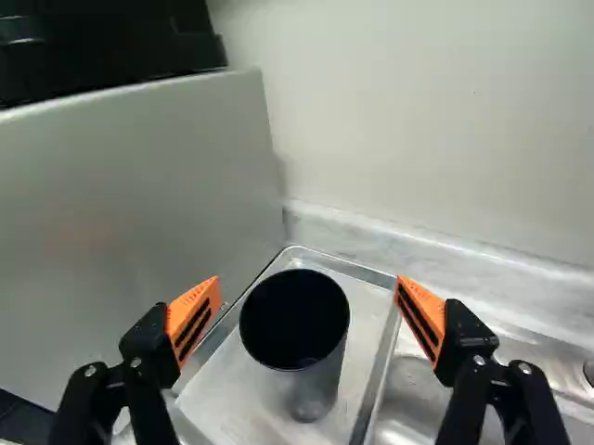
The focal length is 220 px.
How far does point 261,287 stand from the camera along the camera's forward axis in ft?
0.66

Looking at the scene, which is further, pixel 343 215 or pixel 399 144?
pixel 343 215

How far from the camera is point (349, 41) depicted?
0.891 feet

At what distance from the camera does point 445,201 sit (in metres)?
0.33

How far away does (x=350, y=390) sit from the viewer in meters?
0.27

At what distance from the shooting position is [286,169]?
43.4cm

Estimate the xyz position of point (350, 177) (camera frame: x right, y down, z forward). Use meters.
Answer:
(0.076, -0.094, 0.379)

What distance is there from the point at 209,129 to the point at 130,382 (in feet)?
0.74

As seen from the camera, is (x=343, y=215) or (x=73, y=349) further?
(x=343, y=215)

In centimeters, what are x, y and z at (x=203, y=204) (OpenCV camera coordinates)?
(-11.7, -3.2, 25.6)

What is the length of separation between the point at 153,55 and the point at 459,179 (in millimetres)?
374

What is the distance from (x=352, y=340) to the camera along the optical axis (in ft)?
1.06

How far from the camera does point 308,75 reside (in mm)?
317

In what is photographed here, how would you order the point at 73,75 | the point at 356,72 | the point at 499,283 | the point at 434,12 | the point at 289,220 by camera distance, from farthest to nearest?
the point at 289,220 > the point at 499,283 > the point at 356,72 > the point at 434,12 > the point at 73,75

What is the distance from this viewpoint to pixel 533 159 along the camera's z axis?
0.831 ft

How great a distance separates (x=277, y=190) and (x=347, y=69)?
0.646 feet

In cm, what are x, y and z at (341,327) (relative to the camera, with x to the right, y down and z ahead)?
(3.2, 8.6, 20.1)

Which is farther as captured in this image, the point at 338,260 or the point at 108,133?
the point at 338,260

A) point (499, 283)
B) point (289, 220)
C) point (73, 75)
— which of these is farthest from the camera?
point (289, 220)

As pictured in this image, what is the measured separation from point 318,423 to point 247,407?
0.289ft

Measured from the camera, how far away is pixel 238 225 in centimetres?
31.6

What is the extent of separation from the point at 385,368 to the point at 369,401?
4.1 cm

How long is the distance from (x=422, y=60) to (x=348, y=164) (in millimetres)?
158
